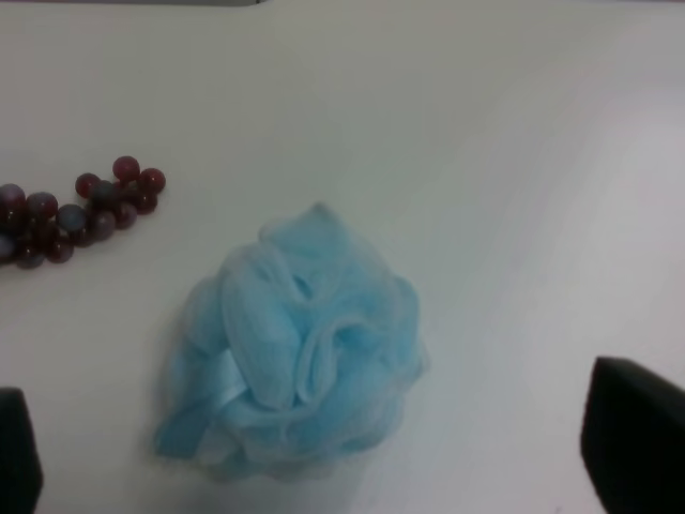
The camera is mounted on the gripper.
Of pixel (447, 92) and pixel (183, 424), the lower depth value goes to pixel (183, 424).
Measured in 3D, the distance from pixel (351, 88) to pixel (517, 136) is 14 cm.
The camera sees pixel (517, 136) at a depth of 50 cm.
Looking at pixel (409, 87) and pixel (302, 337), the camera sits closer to pixel (302, 337).
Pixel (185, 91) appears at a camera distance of 53 cm.
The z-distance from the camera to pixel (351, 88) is 53 cm.
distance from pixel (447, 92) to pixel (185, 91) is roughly 21 cm
